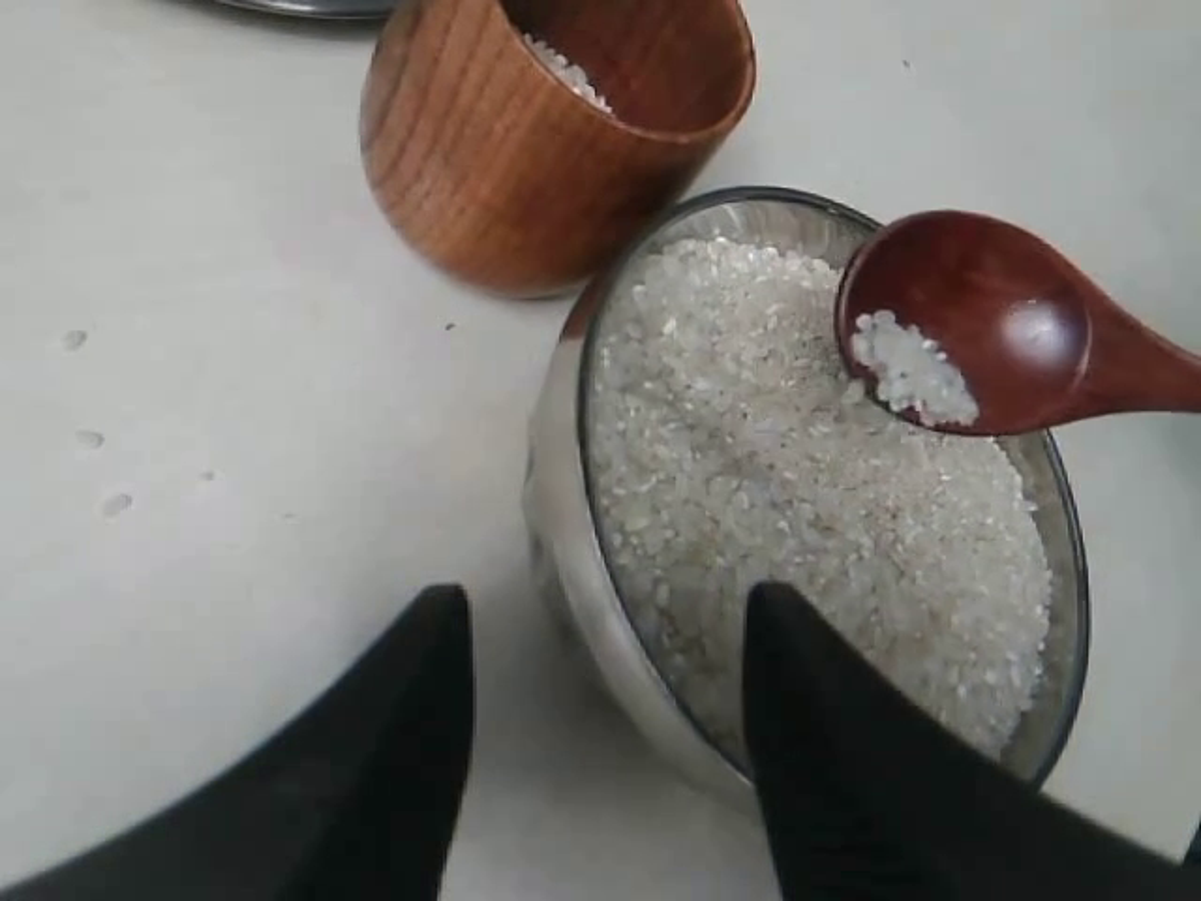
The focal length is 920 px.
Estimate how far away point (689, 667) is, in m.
0.162
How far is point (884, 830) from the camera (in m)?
0.067
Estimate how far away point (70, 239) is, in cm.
19.1
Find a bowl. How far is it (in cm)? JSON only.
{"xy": [515, 183], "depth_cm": 18.5}
